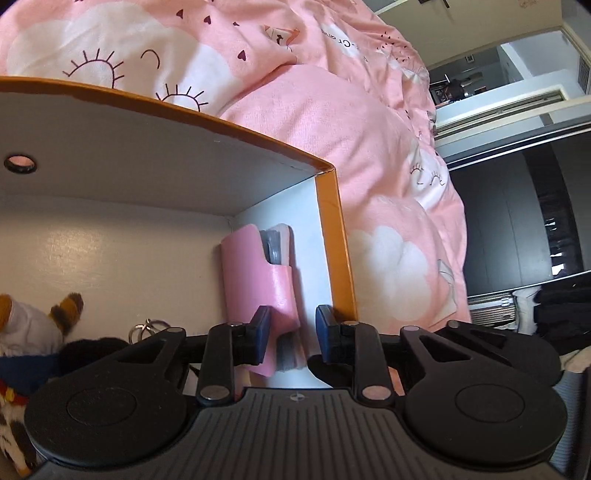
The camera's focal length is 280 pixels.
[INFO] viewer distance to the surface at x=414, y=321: 239 millimeters
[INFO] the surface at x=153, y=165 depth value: 127 millimeters
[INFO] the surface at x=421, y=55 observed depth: 1341 millimeters
